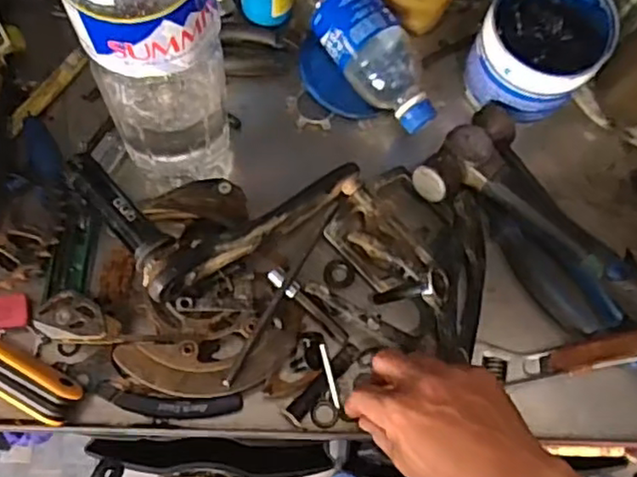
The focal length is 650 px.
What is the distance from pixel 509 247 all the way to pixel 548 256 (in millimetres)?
33

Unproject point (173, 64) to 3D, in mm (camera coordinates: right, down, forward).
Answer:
(-89, -105, 400)

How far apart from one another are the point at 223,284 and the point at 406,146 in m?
0.230

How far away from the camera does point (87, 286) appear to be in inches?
21.13

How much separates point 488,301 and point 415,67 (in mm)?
215

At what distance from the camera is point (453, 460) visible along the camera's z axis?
400 millimetres

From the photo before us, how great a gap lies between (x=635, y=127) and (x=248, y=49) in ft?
1.195

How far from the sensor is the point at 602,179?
24.43 inches

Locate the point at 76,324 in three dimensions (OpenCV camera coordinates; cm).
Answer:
(-18.7, 6.7, 48.5)

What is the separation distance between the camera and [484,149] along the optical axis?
0.560 m

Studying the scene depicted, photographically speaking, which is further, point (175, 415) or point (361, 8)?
point (361, 8)

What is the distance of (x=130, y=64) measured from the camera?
0.392 meters

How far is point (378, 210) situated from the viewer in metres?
0.565

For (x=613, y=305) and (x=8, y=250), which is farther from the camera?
(x=613, y=305)

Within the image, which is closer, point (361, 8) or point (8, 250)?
point (8, 250)

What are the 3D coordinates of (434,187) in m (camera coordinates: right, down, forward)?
(0.094, -0.041, 0.547)

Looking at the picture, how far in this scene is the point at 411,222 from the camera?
0.586 m

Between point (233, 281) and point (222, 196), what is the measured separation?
7.9 cm

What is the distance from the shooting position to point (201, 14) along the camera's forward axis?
1.268ft

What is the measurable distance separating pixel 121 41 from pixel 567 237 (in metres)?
0.376

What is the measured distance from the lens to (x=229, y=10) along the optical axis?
2.018 feet
